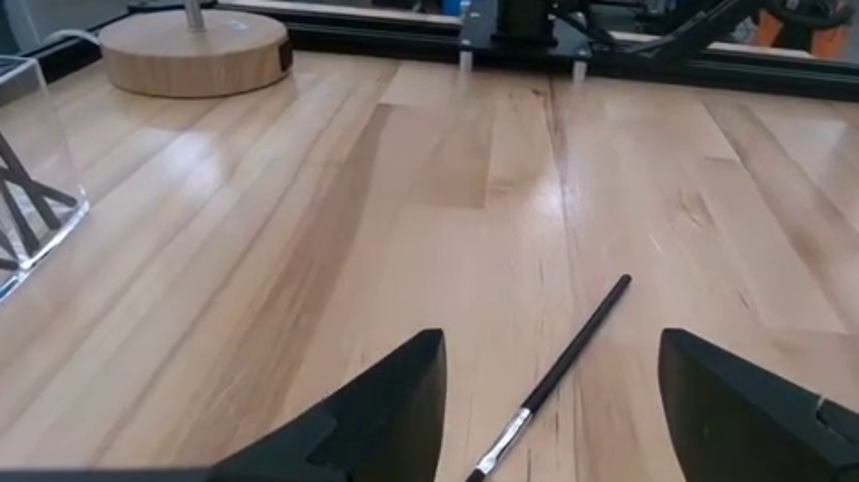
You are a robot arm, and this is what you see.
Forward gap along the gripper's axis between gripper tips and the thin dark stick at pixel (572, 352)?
The axial distance from the jaws to the thin dark stick at pixel (572, 352) is 119 millimeters.
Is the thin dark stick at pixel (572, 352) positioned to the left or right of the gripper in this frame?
For alignment with the thin dark stick at pixel (572, 352), the direction of travel is right.
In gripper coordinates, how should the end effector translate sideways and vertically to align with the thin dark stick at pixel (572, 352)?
To line the gripper up with the thin dark stick at pixel (572, 352) in its own frame, it should move 18 millimeters to the right and 65 millimeters down.
